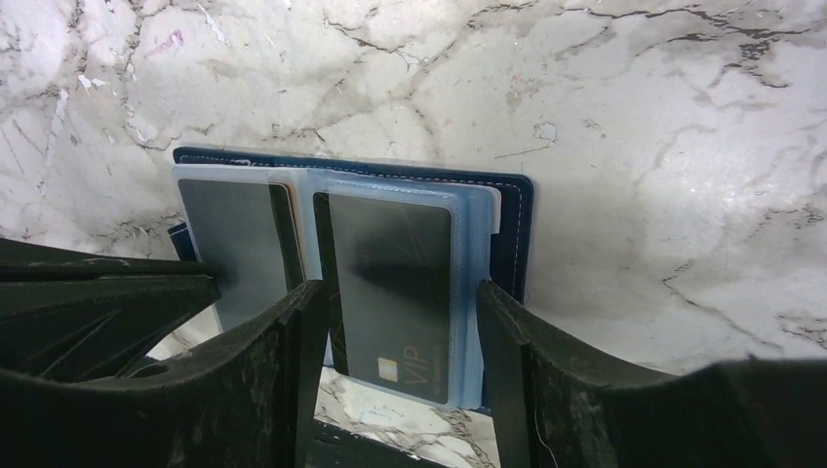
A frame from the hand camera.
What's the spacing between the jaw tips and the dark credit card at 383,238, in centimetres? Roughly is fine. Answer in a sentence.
The fingertips are 2 centimetres from the dark credit card at 383,238.
